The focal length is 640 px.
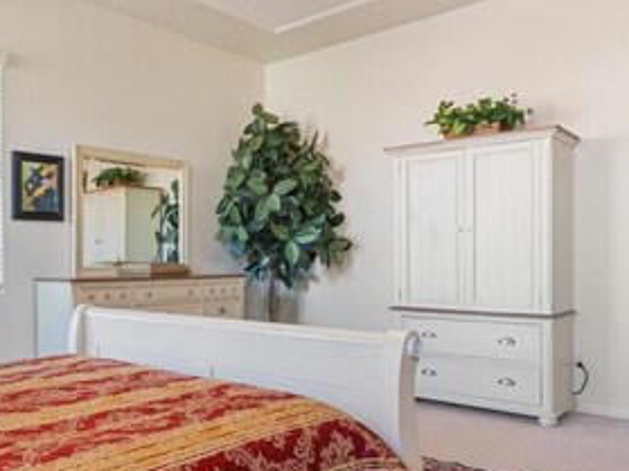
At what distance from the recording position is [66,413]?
1.50m

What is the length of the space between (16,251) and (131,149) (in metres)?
1.22

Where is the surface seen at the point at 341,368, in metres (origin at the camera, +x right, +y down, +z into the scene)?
(0.06, 0.38, 1.83)

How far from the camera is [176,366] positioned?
2280 millimetres

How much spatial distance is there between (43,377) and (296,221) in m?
3.44

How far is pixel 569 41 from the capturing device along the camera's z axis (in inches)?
179

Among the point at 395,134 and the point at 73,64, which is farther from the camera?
the point at 395,134

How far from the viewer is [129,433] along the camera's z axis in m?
1.33

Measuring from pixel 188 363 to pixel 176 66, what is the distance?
3443 millimetres

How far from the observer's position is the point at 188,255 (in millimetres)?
5121

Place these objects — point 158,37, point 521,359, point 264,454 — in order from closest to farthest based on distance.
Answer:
1. point 264,454
2. point 521,359
3. point 158,37

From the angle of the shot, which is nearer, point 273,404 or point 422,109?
point 273,404

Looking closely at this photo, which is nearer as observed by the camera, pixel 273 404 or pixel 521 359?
pixel 273 404

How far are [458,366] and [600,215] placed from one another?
4.30 feet

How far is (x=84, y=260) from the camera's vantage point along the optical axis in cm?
427

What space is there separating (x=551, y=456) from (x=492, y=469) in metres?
0.45

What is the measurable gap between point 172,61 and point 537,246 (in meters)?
3.00

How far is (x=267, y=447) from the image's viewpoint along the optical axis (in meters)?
1.40

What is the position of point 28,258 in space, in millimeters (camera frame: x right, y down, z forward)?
(-1871, 147, 3949)

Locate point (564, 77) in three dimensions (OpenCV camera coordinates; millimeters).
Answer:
(1590, -1021, 4550)

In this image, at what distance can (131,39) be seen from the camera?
471cm

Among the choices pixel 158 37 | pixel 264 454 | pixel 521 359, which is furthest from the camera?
pixel 158 37

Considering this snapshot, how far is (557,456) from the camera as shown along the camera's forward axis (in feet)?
11.2
